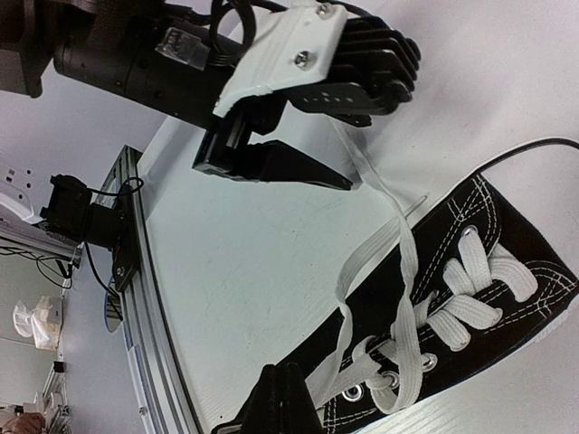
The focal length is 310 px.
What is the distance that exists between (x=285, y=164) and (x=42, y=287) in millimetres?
864

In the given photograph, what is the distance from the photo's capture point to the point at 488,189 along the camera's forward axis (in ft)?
0.398

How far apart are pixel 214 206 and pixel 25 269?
0.737 metres

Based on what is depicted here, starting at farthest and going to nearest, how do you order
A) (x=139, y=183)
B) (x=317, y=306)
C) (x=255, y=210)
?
(x=139, y=183) → (x=255, y=210) → (x=317, y=306)

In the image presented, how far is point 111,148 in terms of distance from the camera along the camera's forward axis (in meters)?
0.544

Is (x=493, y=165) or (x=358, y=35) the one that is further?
(x=493, y=165)

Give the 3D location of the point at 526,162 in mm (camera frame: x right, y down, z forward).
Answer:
(112, -25, 111)

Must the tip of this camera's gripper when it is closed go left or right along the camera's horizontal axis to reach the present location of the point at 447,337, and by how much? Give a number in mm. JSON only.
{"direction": "right", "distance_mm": 60}

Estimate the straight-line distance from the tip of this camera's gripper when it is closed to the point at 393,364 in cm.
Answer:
4.6

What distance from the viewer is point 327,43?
0.095 metres

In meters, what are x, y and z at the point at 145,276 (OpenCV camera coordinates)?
(-0.179, 0.076, 0.374)

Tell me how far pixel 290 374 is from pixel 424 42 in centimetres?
25.4

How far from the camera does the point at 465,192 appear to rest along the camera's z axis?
5.28 inches

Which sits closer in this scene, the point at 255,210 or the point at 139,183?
the point at 255,210

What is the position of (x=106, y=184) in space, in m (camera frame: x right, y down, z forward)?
(-0.368, -0.068, 0.579)

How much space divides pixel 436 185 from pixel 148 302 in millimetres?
336

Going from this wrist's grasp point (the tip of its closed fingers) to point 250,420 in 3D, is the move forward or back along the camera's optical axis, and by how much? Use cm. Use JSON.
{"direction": "back", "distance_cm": 3.1}

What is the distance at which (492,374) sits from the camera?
0.402 feet

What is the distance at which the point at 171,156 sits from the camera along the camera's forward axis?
44.9 centimetres

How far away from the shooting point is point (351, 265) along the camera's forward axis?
193mm

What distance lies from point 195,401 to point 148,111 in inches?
19.38

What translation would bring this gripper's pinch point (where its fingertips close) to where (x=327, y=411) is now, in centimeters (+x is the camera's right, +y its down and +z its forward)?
(1.8, 3.6, 2.7)

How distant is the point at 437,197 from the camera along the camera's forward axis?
175 mm

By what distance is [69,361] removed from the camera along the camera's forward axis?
21.68 inches

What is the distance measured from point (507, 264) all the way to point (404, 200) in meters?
0.096

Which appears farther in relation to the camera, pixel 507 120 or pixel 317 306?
pixel 317 306

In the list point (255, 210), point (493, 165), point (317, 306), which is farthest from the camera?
point (255, 210)
